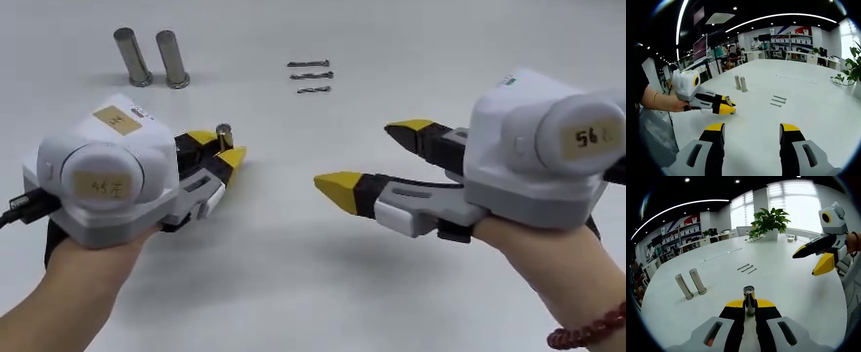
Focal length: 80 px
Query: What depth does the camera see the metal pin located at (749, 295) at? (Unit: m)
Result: 0.09 meters.
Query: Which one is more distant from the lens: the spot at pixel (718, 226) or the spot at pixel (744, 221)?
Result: The spot at pixel (718, 226).
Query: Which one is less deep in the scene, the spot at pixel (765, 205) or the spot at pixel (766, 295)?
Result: The spot at pixel (766, 295).
